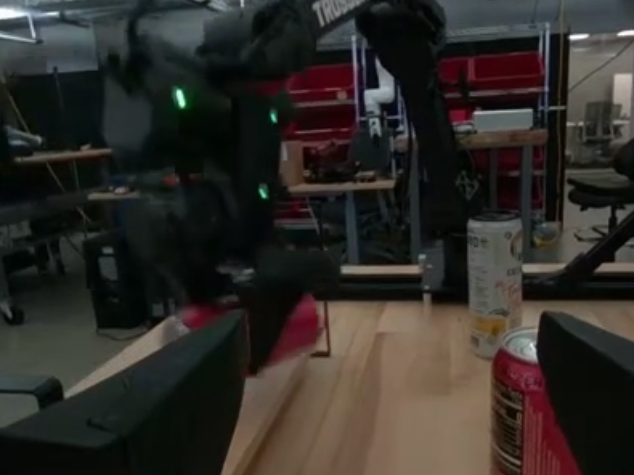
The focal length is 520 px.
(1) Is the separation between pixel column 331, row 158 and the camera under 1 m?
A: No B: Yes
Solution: A
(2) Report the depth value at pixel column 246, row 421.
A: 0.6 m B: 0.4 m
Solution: B
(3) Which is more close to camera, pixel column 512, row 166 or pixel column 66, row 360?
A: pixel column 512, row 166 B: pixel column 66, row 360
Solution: B
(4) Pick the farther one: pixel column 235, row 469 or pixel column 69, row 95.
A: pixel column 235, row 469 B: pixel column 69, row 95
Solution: B
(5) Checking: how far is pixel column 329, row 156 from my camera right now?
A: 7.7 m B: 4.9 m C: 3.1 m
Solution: C
